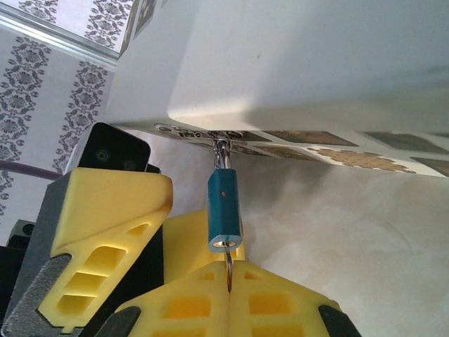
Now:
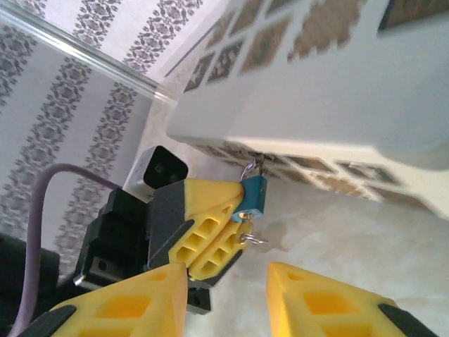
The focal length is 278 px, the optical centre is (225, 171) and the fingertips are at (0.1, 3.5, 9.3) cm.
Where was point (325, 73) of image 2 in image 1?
out of view
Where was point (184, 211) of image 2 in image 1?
[53, 237]
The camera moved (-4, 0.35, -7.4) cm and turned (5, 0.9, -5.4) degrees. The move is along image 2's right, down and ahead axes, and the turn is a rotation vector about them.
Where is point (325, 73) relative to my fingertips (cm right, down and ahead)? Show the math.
In image 1: out of view, so can't triangulate
Depth by eye: about 12.1 cm
Right of the camera = (x - centre x) * depth / focal length = (325 - 225) * 12.1 / 278 = 4.4 cm
Down from the camera = (y - centre y) * depth / focal length = (73 - 171) * 12.1 / 278 = -4.3 cm
From the fingertips = (right, down, depth) - fingertips = (4.4, -4.3, 12.1) - (0.1, 3.5, 9.3) = (4.3, -7.8, 2.8) cm
Between the fingers? no
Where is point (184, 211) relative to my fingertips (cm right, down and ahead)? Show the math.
In image 1: (53, 237)
Lens distortion: small
With the camera's turn undone = (53, 237) rotated by (-5, -0.9, 5.4) degrees = (36, 247)
Shift in x = 36 - 184 = -148 px
Pixels from centre = 36 - 225 = -189 px
Depth = (focal length * move right - pixels from centre * move ahead) / shift = (278 * (-4) - (-189) * (-7.4)) / (-148) = (-1112 - 1398.6) / (-148) = -2510.6 / (-148) = 17.0 cm
Right of the camera = (x - centre x) * depth / focal length = (184 - 225) * 17.0 / 278 = -2.5 cm
Down from the camera = (y - centre y) * depth / focal length = (211 - 171) * 17.0 / 278 = 2.4 cm
From the fingertips = (right, down, depth) - fingertips = (-2.5, 2.4, 17.0) - (0.1, 3.5, 9.3) = (-2.6, -1.1, 7.7) cm
Between the fingers? no
